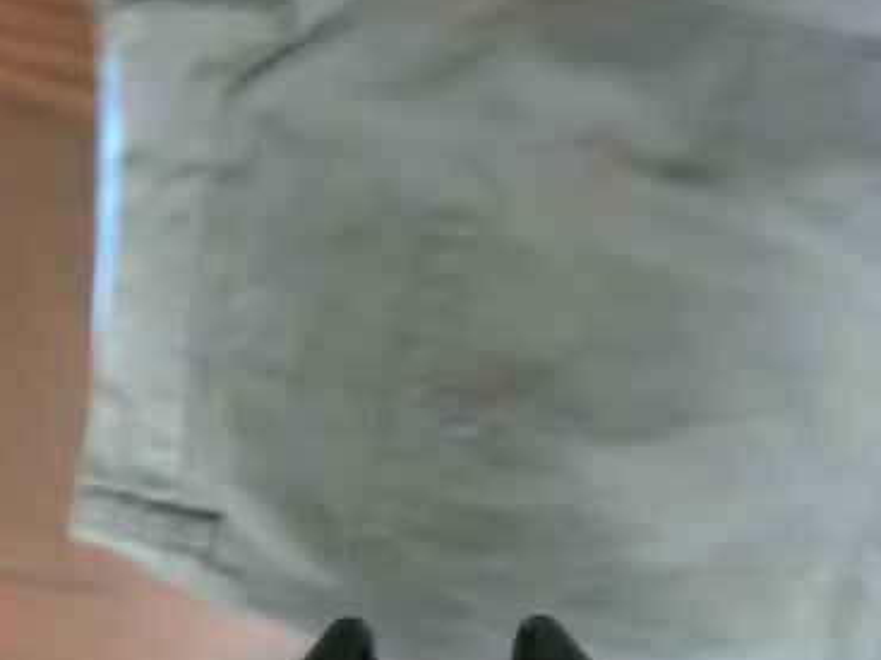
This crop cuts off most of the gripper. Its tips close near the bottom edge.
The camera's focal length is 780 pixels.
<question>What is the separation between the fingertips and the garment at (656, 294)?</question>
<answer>Around 197 millimeters, I'd say.</answer>
